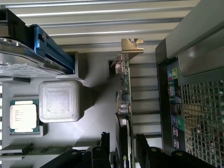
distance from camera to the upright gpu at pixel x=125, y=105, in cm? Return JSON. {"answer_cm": 15.8}
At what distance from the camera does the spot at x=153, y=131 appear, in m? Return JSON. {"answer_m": 0.232}
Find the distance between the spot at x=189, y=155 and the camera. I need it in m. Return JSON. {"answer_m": 0.090}
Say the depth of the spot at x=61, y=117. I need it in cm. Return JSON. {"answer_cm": 9.0}
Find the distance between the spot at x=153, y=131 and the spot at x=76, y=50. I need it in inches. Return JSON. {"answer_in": 7.6}
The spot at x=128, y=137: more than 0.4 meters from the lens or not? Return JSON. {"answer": false}
